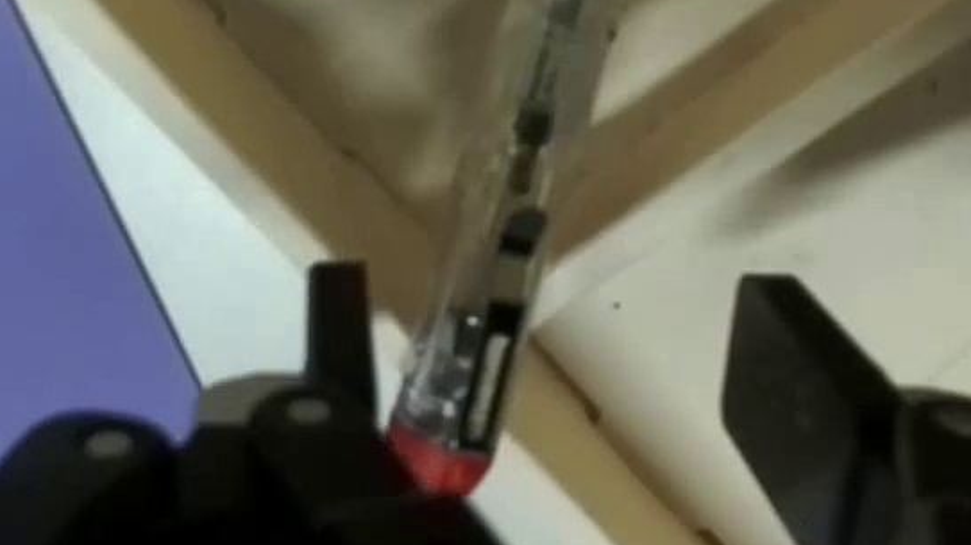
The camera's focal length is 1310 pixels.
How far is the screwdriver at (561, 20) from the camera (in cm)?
17.1
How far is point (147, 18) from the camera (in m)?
0.179
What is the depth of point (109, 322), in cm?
22.6
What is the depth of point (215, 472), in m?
0.123
